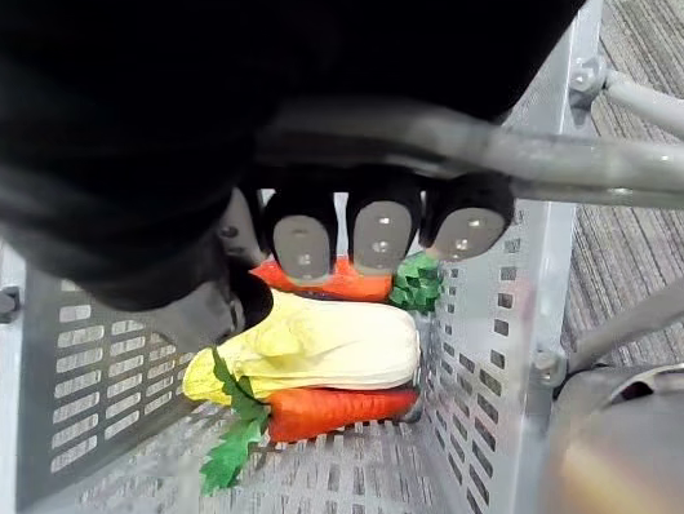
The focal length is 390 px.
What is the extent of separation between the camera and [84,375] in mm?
246

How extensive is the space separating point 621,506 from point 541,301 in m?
0.09

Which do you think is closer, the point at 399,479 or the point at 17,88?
the point at 17,88

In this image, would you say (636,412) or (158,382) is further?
(158,382)

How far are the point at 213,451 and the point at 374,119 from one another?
28.0 cm

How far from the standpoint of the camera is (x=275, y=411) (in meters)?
0.30

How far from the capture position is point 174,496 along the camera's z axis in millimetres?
230

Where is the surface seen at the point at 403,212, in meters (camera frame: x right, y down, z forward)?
(0.013, -0.010, 0.088)

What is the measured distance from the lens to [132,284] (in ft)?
0.22

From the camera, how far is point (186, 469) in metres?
0.26

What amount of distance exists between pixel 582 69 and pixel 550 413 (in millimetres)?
146

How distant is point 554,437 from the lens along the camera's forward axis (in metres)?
0.16

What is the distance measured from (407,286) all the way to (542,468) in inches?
8.45

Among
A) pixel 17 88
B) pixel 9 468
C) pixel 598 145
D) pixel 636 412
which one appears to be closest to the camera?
pixel 17 88

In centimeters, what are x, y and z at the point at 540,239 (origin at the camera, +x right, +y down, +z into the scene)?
(8.9, -0.7, 18.5)

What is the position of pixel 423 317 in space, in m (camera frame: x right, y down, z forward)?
(0.077, 0.057, 0.373)

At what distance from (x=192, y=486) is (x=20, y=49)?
0.894ft

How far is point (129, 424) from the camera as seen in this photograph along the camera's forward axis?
0.28 metres

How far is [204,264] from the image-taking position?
76mm

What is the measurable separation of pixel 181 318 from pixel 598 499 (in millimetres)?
138

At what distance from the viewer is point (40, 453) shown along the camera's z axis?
21.4cm

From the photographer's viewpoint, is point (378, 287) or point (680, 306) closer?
point (680, 306)

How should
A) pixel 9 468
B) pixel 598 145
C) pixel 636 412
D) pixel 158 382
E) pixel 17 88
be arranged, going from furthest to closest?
pixel 158 382, pixel 9 468, pixel 636 412, pixel 598 145, pixel 17 88
